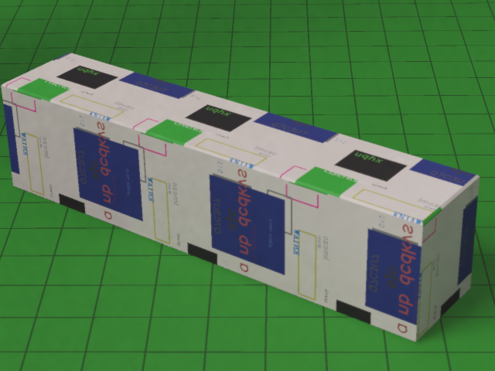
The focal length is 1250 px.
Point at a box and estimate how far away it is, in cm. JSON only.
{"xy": [247, 190], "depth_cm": 43.4}
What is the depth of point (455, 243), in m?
0.421
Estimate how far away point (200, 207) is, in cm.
45.2
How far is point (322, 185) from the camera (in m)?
0.417
